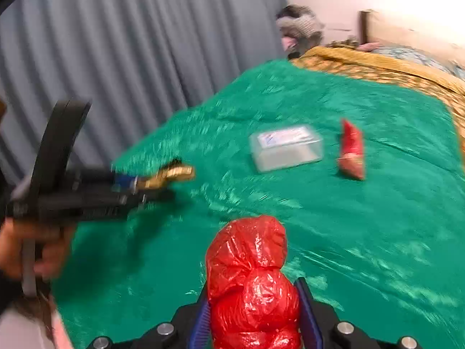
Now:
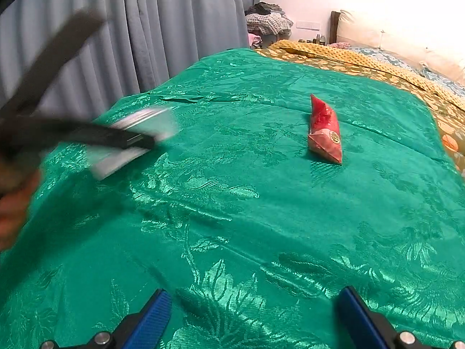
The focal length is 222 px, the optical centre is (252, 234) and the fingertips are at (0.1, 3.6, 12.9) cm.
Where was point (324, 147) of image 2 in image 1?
[350, 168]
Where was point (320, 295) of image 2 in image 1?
[338, 270]
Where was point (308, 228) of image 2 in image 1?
[334, 229]
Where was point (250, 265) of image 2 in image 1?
[295, 251]
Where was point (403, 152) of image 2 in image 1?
[418, 165]
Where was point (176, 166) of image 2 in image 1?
[240, 182]
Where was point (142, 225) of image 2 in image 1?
[219, 226]
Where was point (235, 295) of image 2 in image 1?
[285, 270]
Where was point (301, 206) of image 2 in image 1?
[330, 213]
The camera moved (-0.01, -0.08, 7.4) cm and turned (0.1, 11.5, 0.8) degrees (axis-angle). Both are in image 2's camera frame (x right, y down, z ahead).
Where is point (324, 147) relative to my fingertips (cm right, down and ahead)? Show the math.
In image 1: (350, 168)
Lens distortion: too large to triangulate
Estimated depth: about 18.6 cm
Right of the camera: about 6.7 cm
Down from the camera: about -8.0 cm
From the fingertips = (right, down, depth) - fingertips = (6.7, -8.0, 18.6) - (0.1, 3.6, 12.9) = (6.6, -11.6, 5.7) cm
If I closed now, would that point be between the fingertips? no
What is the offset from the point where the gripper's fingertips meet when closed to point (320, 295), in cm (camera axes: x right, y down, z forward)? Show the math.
In image 1: (338, 270)
Lens distortion: too large to triangulate
Estimated depth: about 11.2 cm
Right of the camera: about 3.6 cm
Down from the camera: about 3.3 cm
From the fingertips = (right, down, depth) - fingertips = (3.6, 3.3, 11.2) - (0.1, 3.6, 12.9) = (3.5, -0.3, -1.7) cm
If I closed now, would that point be between the fingertips? maybe
